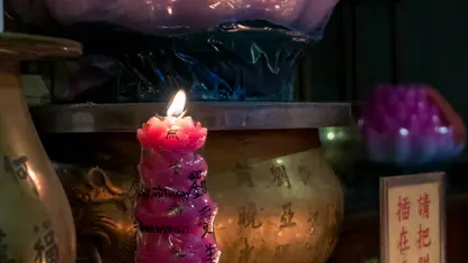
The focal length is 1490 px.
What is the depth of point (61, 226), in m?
1.103
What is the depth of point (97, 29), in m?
1.320
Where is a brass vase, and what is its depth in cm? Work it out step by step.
Pixel: (240, 181)
Opposite edges: (56, 166), (340, 210)
Span in pixels = sqrt((340 - 56)**2 + (210 - 166)**2) = 287 px
True span ~ 26.3 cm
Depth = focal length * true span / span in pixels = 1490 * 26.3 / 287 = 136.5 cm
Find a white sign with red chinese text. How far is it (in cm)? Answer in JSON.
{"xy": [412, 238], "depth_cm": 150.5}
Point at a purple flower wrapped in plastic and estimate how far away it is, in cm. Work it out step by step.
Pixel: (411, 125)
Opposite edges: (362, 116), (466, 137)
Span in pixels = sqrt((466 - 362)**2 + (137 - 116)**2) = 106 px
True span ~ 14.7 cm
Depth = focal length * true span / span in pixels = 1490 * 14.7 / 106 = 206.6 cm
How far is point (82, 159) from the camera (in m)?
1.355
